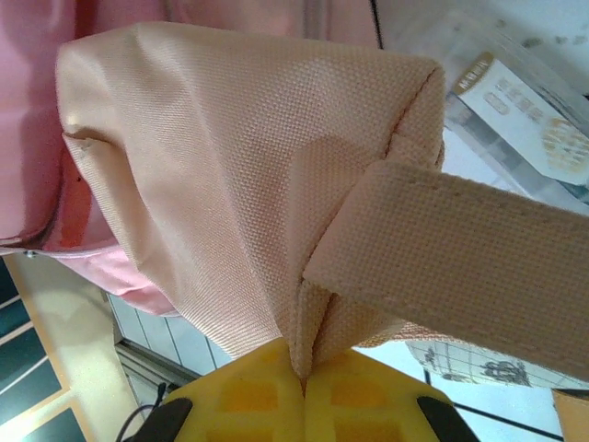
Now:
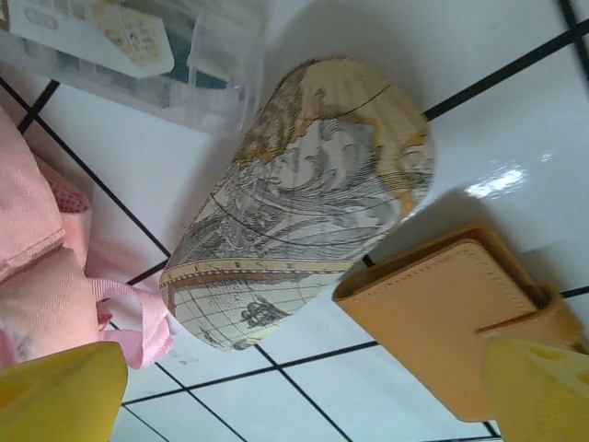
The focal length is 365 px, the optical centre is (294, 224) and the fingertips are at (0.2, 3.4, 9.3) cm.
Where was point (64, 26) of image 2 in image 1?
[513, 116]
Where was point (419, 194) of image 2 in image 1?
out of view
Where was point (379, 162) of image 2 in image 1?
out of view
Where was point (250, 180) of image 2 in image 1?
out of view
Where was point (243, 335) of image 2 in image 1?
[468, 374]
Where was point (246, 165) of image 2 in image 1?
out of view
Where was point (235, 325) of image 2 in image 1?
[470, 365]
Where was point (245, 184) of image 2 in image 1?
out of view
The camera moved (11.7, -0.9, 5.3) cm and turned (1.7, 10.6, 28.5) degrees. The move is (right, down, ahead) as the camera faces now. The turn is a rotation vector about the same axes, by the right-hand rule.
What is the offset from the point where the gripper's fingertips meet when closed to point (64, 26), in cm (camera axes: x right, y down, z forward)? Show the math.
Same point in image 1: (513, 116)
Lens distortion: small
Without the rotation = (513, 116) rotated by (-1.7, -10.6, -28.5) degrees = (363, 66)
Disparity in x = 363 - 64 = 299 px
Pixels from centre = 363 - 294 = 69 px
Depth = (focal length * move right - pixels from centre * move ahead) / disparity = (365 * 11.7 - 69 * 5.3) / 299 = (4270.5 - 365.7) / 299 = 3904.8 / 299 = 13.1 cm
Right of the camera ~ -8.4 cm
Down from the camera ~ -7.3 cm
From the fingertips = (right, down, depth) - fingertips = (-8.4, -7.3, 13.1) - (0.2, 3.4, 9.3) = (-8.6, -10.7, 3.8) cm
Would the fingertips close on that exact spot? no
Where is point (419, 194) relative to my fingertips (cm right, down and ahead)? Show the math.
Same point in image 1: out of view, so can't triangulate
Depth ~ 11.5 cm
Right of the camera = (x - centre x) * depth / focal length = (419 - 294) * 11.5 / 365 = 3.9 cm
Down from the camera = (y - centre y) * depth / focal length = (194 - 224) * 11.5 / 365 = -0.9 cm
From the fingertips = (right, down, depth) - fingertips = (3.9, -0.9, 11.5) - (0.2, 3.4, 9.3) = (3.7, -4.3, 2.2) cm
Would the fingertips close on that exact spot? no
